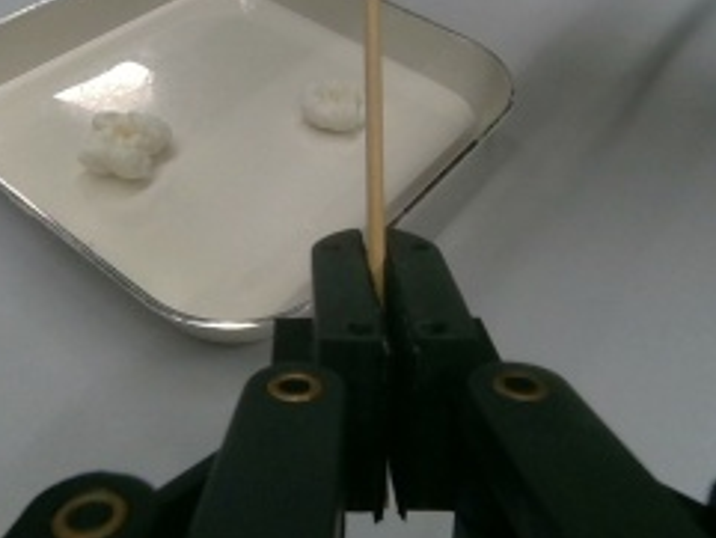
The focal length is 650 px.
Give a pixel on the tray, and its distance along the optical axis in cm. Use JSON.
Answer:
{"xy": [43, 16], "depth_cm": 21.1}

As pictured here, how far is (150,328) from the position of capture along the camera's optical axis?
161 millimetres

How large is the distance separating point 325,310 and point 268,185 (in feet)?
0.390

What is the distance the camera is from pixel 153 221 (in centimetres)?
18.0

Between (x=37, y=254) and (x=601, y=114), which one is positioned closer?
(x=37, y=254)

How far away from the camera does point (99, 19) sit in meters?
0.228

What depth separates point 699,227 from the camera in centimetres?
21.1

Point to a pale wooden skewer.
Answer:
(372, 81)

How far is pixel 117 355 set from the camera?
0.155m

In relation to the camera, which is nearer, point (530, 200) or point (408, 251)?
point (408, 251)

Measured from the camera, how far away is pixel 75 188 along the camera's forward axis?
183 millimetres

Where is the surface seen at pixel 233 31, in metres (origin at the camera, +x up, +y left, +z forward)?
(0.092, 0.049, 0.243)

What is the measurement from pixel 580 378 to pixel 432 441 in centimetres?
10.5

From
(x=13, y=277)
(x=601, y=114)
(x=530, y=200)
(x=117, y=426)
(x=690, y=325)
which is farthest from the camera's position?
(x=601, y=114)

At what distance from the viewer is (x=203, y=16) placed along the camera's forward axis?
9.74 inches

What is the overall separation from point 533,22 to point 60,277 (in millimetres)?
220

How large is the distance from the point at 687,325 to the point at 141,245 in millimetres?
152

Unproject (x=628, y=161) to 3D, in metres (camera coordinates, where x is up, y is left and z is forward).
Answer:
(0.037, -0.091, 0.227)

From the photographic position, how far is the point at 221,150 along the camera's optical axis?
201mm
